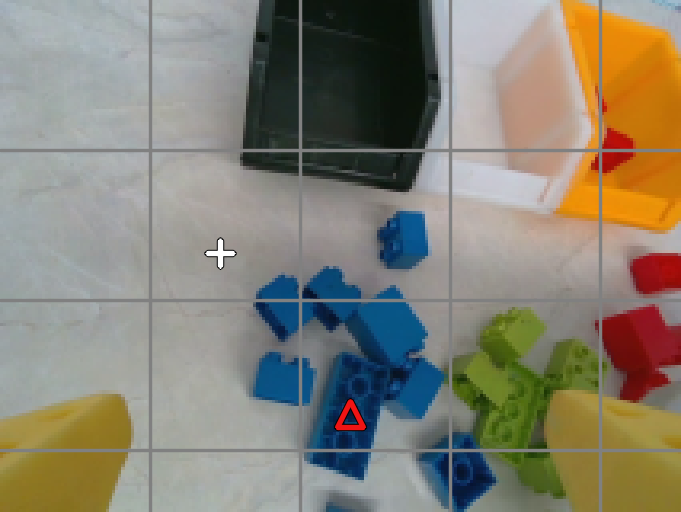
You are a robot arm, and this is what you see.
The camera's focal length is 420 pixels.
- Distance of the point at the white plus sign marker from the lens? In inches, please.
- approximately 10.8 inches
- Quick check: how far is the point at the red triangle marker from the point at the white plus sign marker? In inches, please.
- approximately 5.1 inches
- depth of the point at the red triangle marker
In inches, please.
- approximately 9.5 inches
